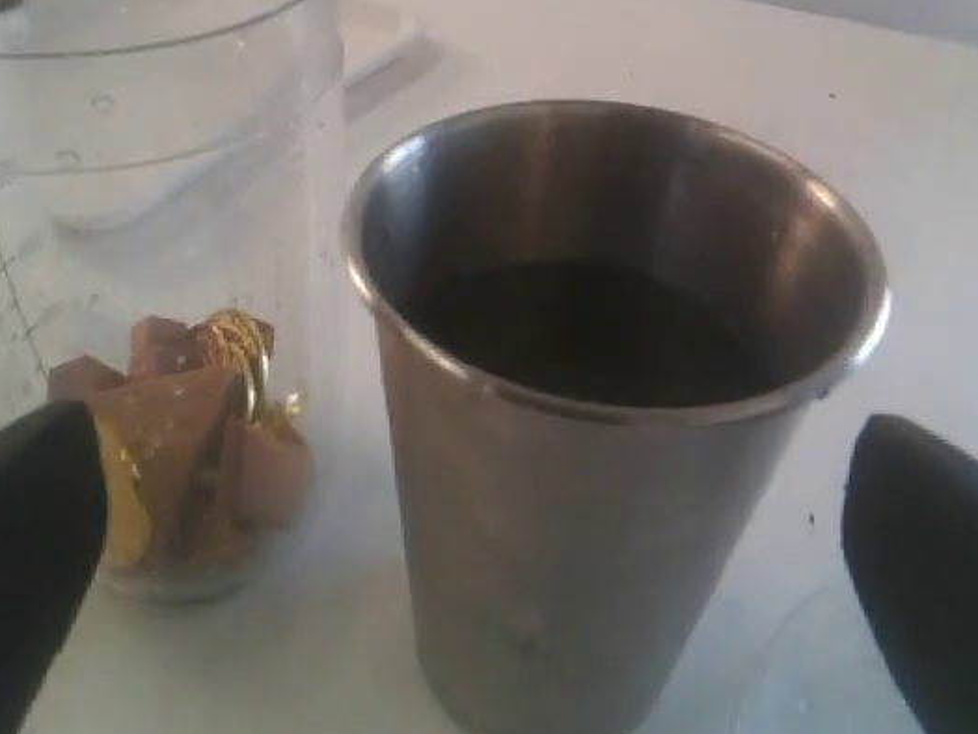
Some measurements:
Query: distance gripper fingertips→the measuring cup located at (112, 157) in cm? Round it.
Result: 9 cm
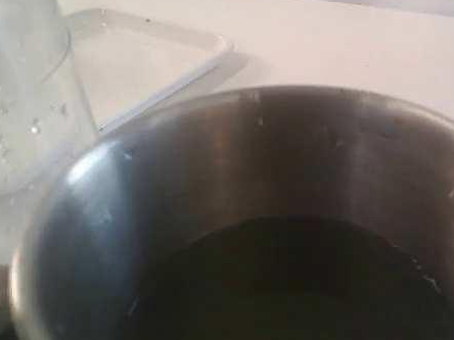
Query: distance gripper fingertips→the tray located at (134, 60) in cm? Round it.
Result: 38 cm
